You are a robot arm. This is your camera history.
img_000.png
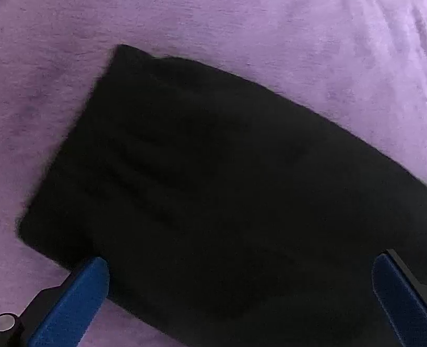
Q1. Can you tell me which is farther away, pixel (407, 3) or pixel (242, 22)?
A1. Pixel (407, 3)

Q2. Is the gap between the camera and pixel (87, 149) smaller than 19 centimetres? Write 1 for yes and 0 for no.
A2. 1

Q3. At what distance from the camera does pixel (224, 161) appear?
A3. 15.0 centimetres

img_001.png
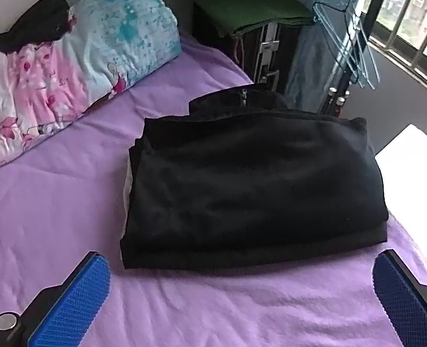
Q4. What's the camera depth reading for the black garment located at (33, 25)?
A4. 87.9 centimetres

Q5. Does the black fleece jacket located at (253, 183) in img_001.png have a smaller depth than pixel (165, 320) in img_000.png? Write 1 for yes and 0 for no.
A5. 0

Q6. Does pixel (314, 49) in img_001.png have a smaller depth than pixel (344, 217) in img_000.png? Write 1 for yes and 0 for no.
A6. 0

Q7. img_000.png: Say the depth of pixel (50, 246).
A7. 11.1 centimetres

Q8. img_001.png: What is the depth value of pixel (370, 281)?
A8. 60.2 centimetres

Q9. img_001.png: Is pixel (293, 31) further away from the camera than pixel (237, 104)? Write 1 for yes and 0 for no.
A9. 1

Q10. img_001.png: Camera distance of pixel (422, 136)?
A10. 86.1 centimetres

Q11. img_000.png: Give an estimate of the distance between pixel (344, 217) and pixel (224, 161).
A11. 8.0 centimetres

